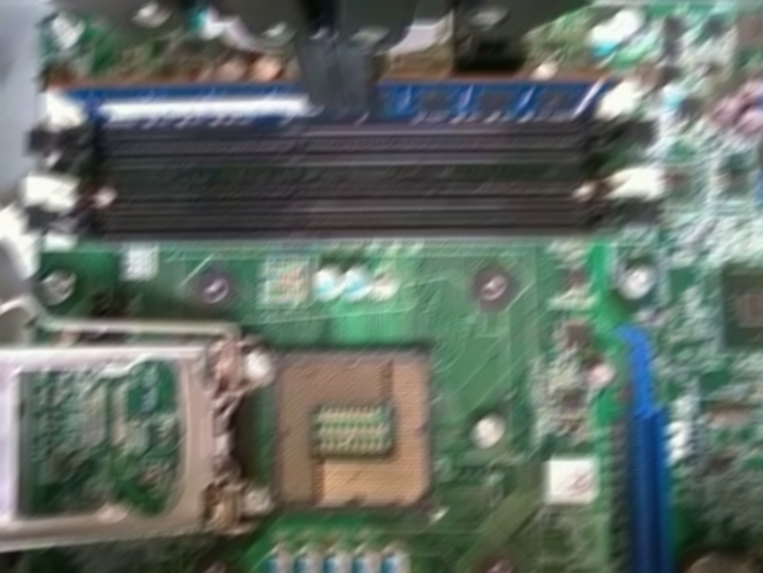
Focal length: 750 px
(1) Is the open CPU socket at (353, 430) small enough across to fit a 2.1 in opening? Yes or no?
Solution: Yes.
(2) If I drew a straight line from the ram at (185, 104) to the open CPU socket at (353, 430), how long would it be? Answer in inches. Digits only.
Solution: 3.7
